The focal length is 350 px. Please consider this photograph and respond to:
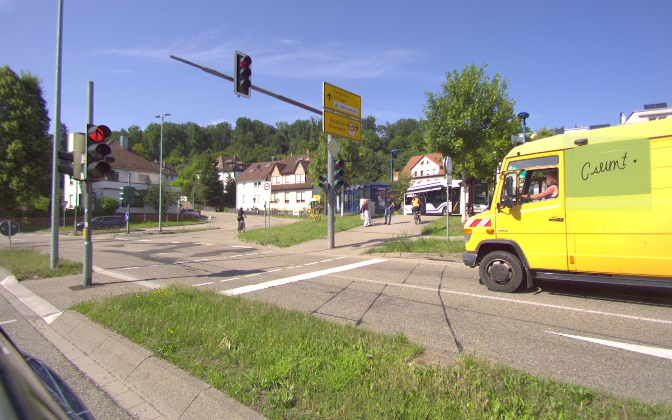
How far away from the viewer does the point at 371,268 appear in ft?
31.4

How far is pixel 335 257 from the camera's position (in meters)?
12.4

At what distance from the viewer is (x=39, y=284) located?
8296mm

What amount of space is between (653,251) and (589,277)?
34.4 inches

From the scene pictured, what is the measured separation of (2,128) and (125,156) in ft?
54.6

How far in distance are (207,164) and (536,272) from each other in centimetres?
8056

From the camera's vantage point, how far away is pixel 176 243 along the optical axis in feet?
70.5

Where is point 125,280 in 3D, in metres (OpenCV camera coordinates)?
(-5.13, 1.74, 8.73)

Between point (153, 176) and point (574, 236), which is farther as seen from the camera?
point (153, 176)

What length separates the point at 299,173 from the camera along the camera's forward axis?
200ft

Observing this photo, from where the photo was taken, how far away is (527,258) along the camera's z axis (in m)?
6.41

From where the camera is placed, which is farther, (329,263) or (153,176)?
(153,176)

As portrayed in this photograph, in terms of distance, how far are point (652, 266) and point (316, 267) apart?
716 cm

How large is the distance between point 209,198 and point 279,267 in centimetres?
7268

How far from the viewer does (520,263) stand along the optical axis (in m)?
5.97

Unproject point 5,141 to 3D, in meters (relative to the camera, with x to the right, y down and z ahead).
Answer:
(-33.38, -6.69, 35.84)

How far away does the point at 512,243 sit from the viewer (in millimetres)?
6102

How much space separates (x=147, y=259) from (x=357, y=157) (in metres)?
17.0

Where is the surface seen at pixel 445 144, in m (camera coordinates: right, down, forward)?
(5.47, -2.99, 16.61)

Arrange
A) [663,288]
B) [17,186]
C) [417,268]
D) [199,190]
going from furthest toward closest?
[199,190] → [17,186] → [417,268] → [663,288]

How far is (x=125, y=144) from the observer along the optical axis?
173 feet

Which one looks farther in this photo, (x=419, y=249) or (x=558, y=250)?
(x=419, y=249)

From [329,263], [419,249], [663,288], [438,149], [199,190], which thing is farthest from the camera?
[199,190]
